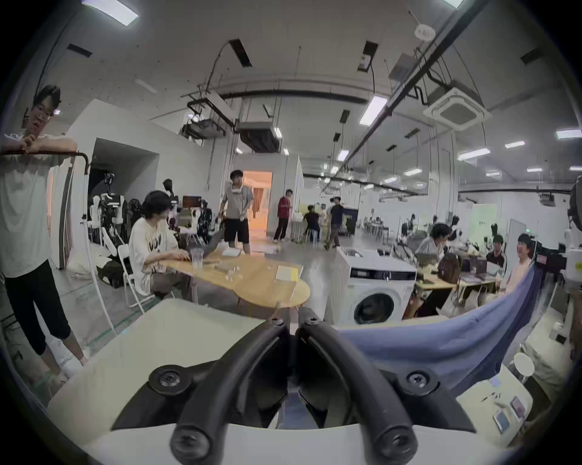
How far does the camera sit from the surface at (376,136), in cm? roughly 663.6 centimeters
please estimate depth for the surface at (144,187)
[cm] roughly 337.5 centimeters
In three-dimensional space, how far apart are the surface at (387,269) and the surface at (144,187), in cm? roughly 529.2 centimeters
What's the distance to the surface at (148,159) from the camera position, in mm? roughly 3253 millimeters
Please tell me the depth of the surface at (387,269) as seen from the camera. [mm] roughly 1118 millimeters
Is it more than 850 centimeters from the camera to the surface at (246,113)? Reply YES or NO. NO
